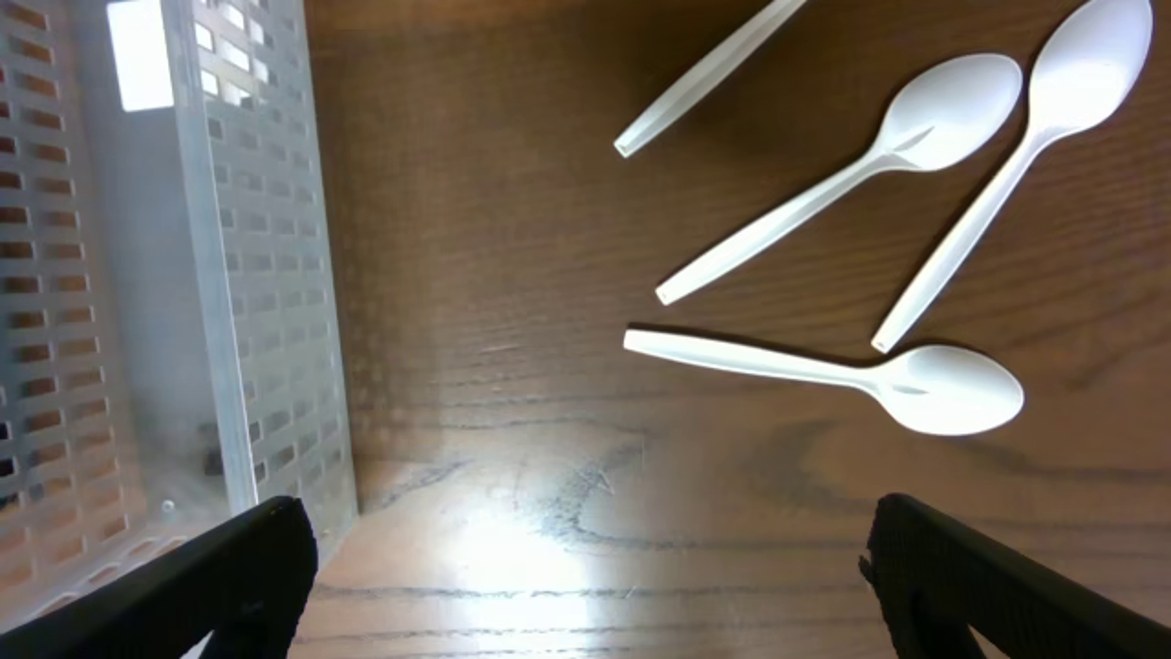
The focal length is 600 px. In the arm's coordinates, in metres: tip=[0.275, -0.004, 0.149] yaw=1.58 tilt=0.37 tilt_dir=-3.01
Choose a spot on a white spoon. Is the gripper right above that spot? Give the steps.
White spoon: at (1087, 70)
Spot straight below the gripper: (598, 383)
Error right in the picture ≈ 0.189 m
Error up in the picture ≈ 0.126 m
Picture right, in the arm's axes = (cos(yaw), sin(yaw)) = (cos(1.58), sin(1.58)) = (-0.009, 1.000)
Picture up, in the arm's axes = (-sin(yaw), cos(yaw)) = (-1.000, -0.009)
Move = error right × picture right + error up × picture up = 0.189 × (-0.009, 1.000) + 0.126 × (-1.000, -0.009) = (-0.128, 0.188) m
Target = tip + move = (0.275, -0.004) + (-0.128, 0.188) = (0.147, 0.184) m
Length of the move = √((-0.128)² + 0.188²) = 0.227 m
Lined up (within 0.02 m)? 0.227 ≥ 0.02, so no
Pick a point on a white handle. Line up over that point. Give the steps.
White handle: at (709, 354)
Spot straight below the gripper: (598, 383)
Error right in the picture ≈ 0.046 m
Error up in the picture ≈ 0.014 m
Picture right, in the arm's axes = (cos(yaw), sin(yaw)) = (cos(1.58), sin(1.58)) = (-0.009, 1.000)
Picture up, in the arm's axes = (-sin(yaw), cos(yaw)) = (-1.000, -0.009)
Move = error right × picture right + error up × picture up = 0.046 × (-0.009, 1.000) + 0.014 × (-1.000, -0.009) = (-0.014, 0.046) m
Target = tip + move = (0.275, -0.004) + (-0.014, 0.046) = (0.261, 0.042) m
Length of the move = √((-0.014)² + 0.046²) = 0.048 m
Already lined up (within 0.02 m)? 0.048 ≥ 0.02, so no
